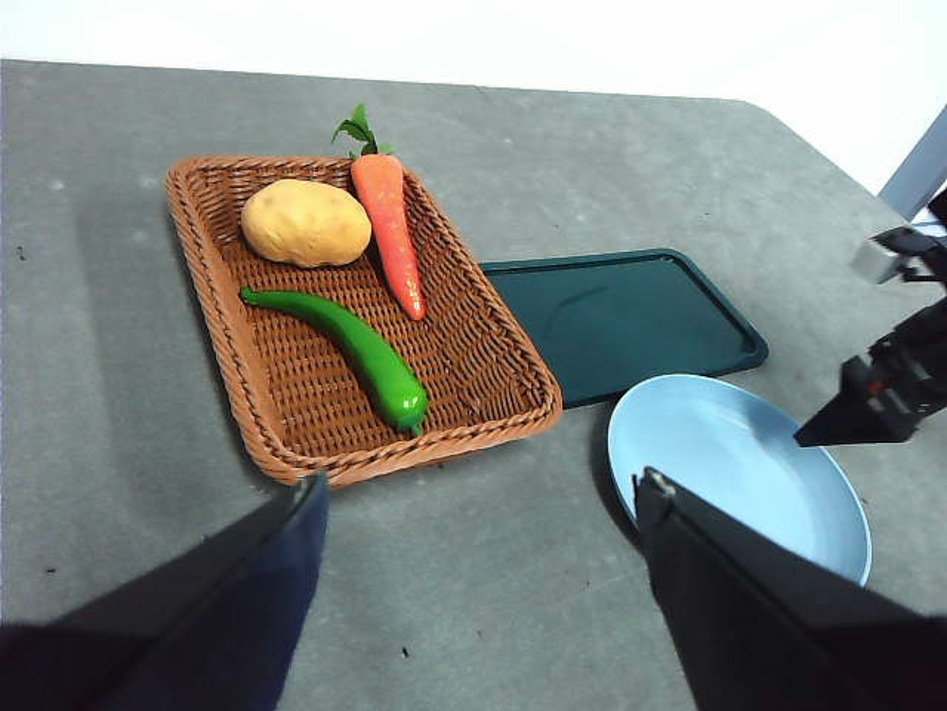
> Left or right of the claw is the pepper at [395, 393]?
Left.
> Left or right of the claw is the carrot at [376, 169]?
Left.
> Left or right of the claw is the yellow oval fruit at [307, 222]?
Left.
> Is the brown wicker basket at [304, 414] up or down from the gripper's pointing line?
Down.
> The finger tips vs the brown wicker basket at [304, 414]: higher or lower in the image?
Lower.
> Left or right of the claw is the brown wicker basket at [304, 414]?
Left.
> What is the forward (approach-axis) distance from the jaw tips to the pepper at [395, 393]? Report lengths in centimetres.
27.8 centimetres.
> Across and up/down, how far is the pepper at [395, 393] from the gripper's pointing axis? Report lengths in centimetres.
Left by 5.6 centimetres, down by 9.7 centimetres.
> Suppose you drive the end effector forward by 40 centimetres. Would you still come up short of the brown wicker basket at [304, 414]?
No.
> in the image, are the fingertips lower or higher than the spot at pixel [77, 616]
Higher.
